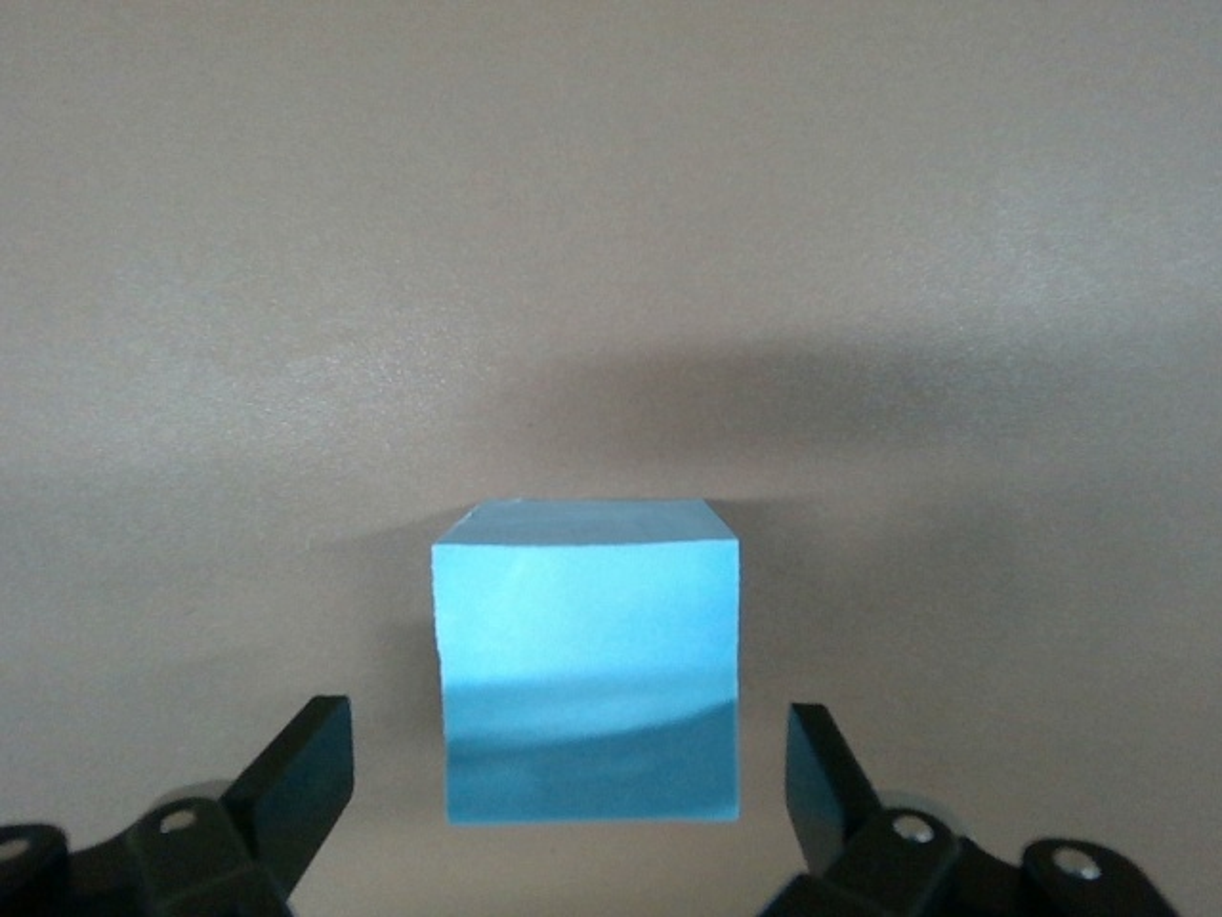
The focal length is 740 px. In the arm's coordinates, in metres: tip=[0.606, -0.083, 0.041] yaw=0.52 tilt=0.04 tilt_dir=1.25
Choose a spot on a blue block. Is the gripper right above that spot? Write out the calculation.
Blue block: at (587, 660)
Going straight down, the gripper lands at: (570, 746)
Gap right in the picture ≈ 0.005 m
Gap up in the picture ≈ 0.025 m
Picture right, in the arm's axes = (cos(yaw), sin(yaw)) = (cos(0.52), sin(0.52)) = (0.868, 0.497)
Picture up, in the arm's axes = (-sin(yaw), cos(yaw)) = (-0.497, 0.868)
Move = gap right · picture right + gap up · picture up = 0.005 · (0.868, 0.497) + 0.025 · (-0.497, 0.868) = (-0.008, 0.024) m
New position = tip + move = (0.606, -0.083) + (-0.008, 0.024) = (0.598, -0.059) m
Length of the move = √((-0.008)² + 0.024²) = 0.025 m
Lined up (within 0.02 m)? 0.025 ≥ 0.02, so no
